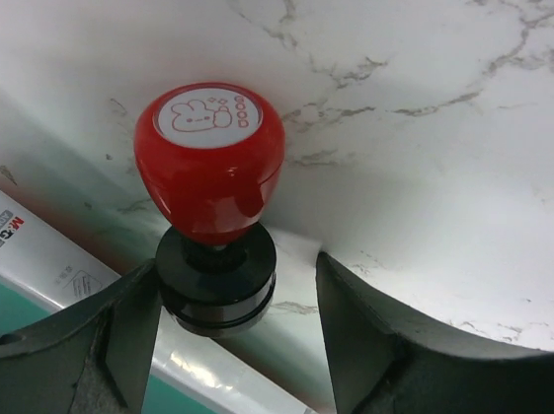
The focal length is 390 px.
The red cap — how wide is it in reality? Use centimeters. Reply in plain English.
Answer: To grasp the red cap, the gripper must open about 3.7 cm.
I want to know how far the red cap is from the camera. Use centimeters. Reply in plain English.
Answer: The distance between the lens and the red cap is 8.7 cm.
